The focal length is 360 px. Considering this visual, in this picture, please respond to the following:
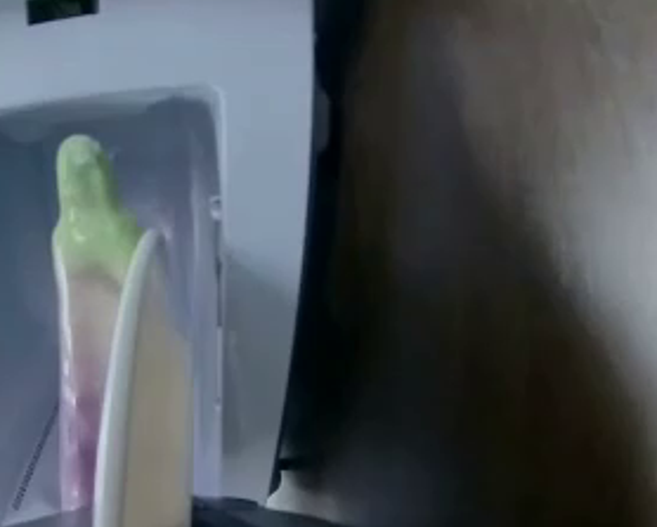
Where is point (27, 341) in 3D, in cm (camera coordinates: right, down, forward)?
(-27.3, 6.9, 24.6)

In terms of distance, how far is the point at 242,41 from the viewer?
0.110 meters

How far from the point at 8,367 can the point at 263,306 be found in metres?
0.241

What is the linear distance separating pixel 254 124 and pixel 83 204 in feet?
0.211

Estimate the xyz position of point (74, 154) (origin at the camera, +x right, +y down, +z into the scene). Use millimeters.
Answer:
(-69, -34, 83)

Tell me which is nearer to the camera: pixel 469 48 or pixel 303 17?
pixel 469 48

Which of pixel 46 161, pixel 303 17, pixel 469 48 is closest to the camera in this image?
pixel 469 48

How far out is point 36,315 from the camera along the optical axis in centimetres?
27.4

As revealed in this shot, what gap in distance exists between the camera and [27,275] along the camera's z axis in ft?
0.854

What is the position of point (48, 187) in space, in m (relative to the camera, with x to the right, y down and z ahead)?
(-0.279, -0.091, 0.293)

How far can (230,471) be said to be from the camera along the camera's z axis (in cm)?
18.5

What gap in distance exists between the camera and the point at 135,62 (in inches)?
3.92

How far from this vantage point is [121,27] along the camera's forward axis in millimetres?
93

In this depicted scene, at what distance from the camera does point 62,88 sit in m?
0.093

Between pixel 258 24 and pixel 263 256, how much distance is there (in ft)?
0.270

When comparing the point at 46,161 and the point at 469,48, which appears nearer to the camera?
the point at 469,48

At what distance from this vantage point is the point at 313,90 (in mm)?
125

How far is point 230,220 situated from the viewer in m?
0.131

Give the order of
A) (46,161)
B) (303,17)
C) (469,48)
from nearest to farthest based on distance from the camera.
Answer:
(469,48) → (303,17) → (46,161)

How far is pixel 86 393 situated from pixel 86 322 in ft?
0.077

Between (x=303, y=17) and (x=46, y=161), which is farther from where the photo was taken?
(x=46, y=161)

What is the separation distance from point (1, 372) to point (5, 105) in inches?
9.04
